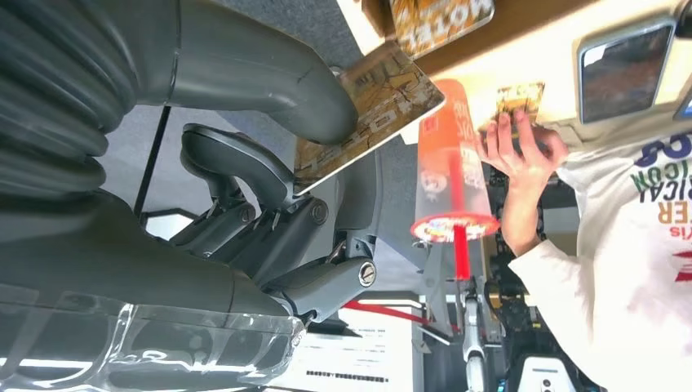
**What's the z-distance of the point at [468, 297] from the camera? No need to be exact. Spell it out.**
One hundred ninety-five centimetres

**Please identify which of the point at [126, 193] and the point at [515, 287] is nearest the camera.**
The point at [515, 287]

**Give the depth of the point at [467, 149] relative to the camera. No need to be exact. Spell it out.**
Thirty-nine centimetres

